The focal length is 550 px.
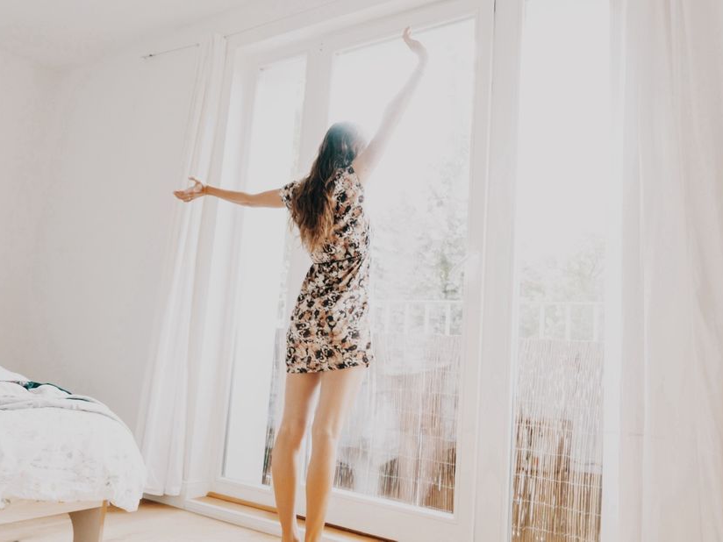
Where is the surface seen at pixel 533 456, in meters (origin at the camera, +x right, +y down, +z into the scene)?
(0.65, 0.70, 2.08)

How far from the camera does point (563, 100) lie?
2.22 m

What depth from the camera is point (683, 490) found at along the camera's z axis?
155 cm

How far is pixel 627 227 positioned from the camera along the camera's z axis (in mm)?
1792

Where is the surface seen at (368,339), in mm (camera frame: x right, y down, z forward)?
(24, 234, 1876)

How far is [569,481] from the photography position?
2018mm

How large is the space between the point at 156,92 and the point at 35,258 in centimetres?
161

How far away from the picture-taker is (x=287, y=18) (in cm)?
296

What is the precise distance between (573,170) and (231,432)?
2.14 meters

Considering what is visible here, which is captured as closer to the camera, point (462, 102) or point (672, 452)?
point (672, 452)

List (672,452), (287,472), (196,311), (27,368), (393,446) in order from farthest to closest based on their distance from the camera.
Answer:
1. (27,368)
2. (196,311)
3. (393,446)
4. (287,472)
5. (672,452)

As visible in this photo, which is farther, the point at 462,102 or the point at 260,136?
the point at 260,136

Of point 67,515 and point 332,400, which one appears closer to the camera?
point 332,400

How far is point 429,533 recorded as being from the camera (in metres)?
2.18

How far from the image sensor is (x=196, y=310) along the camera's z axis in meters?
2.97

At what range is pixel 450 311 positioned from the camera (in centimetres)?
236

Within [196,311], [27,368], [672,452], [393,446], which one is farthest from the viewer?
[27,368]

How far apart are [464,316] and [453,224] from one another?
1.41 ft

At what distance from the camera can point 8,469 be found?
162cm

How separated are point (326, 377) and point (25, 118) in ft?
11.9

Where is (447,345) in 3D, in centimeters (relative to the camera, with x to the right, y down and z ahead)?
(37, 32, 234)

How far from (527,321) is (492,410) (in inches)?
14.7

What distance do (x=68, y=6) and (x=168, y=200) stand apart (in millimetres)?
1356
